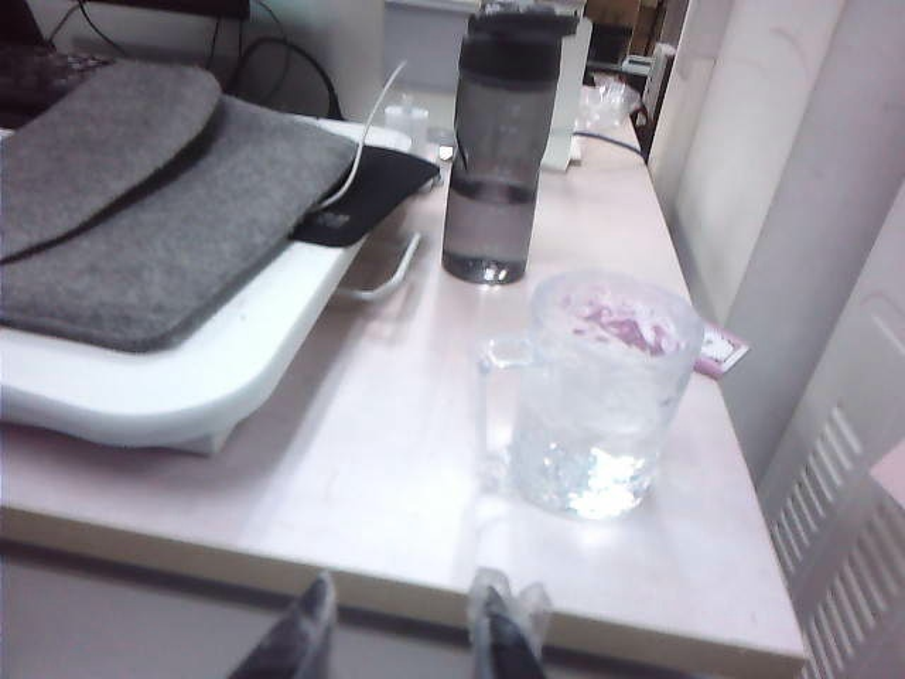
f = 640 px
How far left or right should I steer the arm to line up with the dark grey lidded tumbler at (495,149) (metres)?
0.03 metres to the right, roughly.
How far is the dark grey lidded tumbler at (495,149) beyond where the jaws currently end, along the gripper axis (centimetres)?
Still 41 centimetres.
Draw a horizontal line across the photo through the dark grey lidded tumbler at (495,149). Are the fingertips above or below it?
In the photo, the fingertips are below the dark grey lidded tumbler at (495,149).
